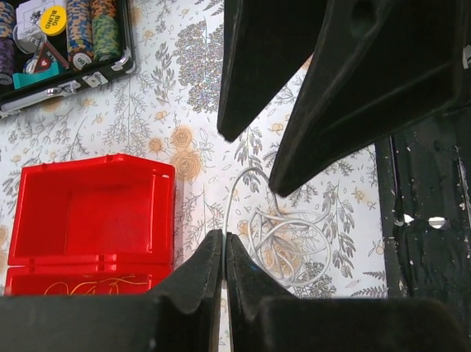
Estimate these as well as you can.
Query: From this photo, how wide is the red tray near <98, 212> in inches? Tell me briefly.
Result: 7.3 inches or so.
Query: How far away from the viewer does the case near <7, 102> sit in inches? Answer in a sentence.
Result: I'd say 19.1 inches.
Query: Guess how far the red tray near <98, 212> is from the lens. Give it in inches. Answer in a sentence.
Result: The camera is 17.4 inches from the red tray near <98, 212>.
